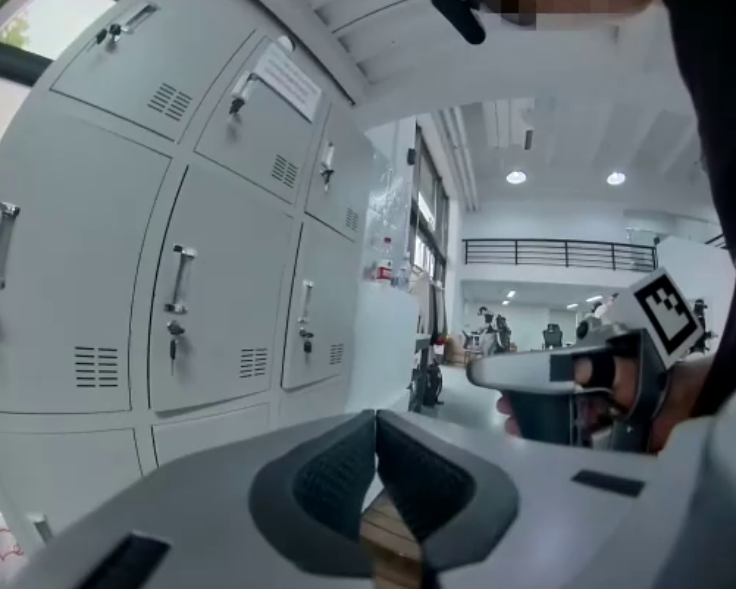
the lockers at (181, 307) camera distance - 0.306 m
distance the spot at (353, 392) to the lockers at (181, 307) - 0.643 m
the spot at (503, 263) z distance from camera - 5.092 m
the spot at (318, 231) distance from viewpoint - 0.597 m
the spot at (353, 392) depth value - 0.784 m
